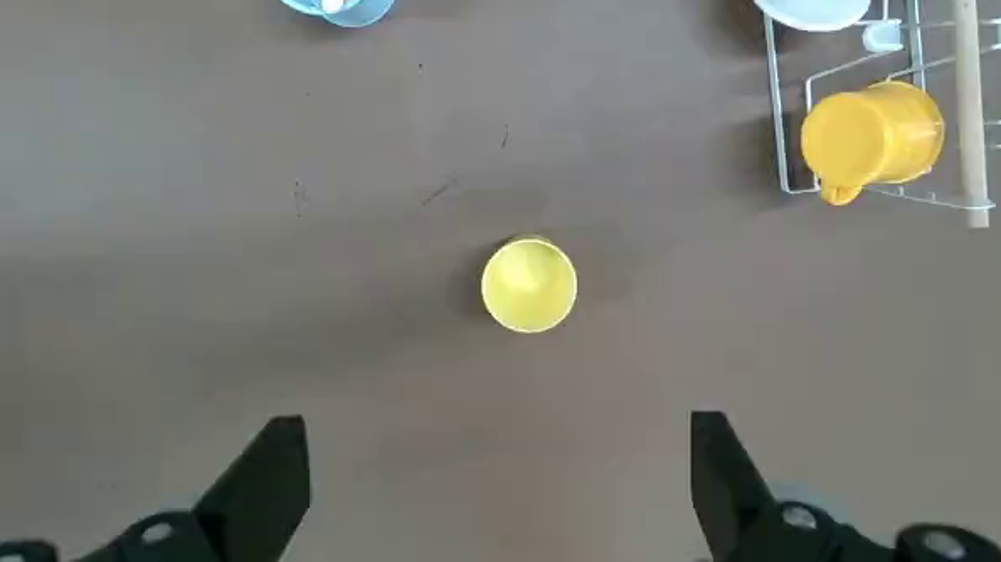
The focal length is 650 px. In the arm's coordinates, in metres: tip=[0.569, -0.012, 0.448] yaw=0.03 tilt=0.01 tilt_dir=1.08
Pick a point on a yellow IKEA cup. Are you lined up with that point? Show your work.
Yellow IKEA cup: at (880, 133)
Spot straight below the gripper: (529, 198)
Error right in the image ≈ 0.233 m
Error up in the image ≈ 0.060 m
Image right, in the arm's axes = (cos(yaw), sin(yaw)) = (cos(0.03), sin(0.03)) = (1.000, 0.030)
Image up, in the arm's axes = (-sin(yaw), cos(yaw)) = (-0.030, 1.000)
Move = error right × image right + error up × image up = 0.233 × (1.000, 0.030) + 0.060 × (-0.030, 1.000) = (0.231, 0.067) m
Goal = tip + move = (0.569, -0.012) + (0.231, 0.067) = (0.800, 0.055) m
Distance to move = √(0.231² + 0.067²) = 0.241 m
Lined up (within 0.02 m)? 0.241 ≥ 0.02, so no
